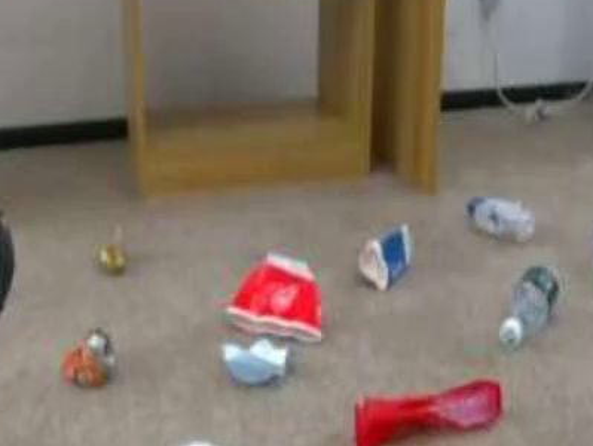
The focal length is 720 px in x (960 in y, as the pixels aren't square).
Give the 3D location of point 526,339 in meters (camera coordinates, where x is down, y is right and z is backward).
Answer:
(0.141, 0.366, -1.154)

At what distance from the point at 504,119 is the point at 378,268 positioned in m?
1.177

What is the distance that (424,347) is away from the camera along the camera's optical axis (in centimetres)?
113.0

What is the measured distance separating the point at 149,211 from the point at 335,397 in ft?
2.422

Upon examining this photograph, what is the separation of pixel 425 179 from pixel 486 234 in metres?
0.237

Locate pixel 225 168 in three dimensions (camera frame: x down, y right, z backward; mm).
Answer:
(-97, -175, -1716)

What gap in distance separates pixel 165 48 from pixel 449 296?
3.711ft

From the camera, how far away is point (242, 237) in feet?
4.849

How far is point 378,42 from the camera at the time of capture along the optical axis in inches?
74.59

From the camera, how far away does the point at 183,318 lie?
1187 mm

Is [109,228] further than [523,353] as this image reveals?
Yes

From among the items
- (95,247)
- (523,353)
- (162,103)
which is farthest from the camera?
(162,103)

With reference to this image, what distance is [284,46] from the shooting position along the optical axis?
85.16 inches

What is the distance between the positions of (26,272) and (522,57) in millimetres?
1740

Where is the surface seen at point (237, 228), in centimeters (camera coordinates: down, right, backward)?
(0.9, -13.0, -152.4)

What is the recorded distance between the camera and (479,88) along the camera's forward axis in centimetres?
240.5

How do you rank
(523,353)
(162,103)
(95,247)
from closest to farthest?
(523,353) → (95,247) → (162,103)

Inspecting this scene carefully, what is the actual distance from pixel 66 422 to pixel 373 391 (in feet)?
1.416

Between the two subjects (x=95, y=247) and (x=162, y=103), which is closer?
(x=95, y=247)

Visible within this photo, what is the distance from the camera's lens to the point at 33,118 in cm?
200.5

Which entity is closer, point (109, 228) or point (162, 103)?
point (109, 228)

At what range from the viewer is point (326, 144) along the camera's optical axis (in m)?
1.775

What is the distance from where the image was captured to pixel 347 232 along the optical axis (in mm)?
1514
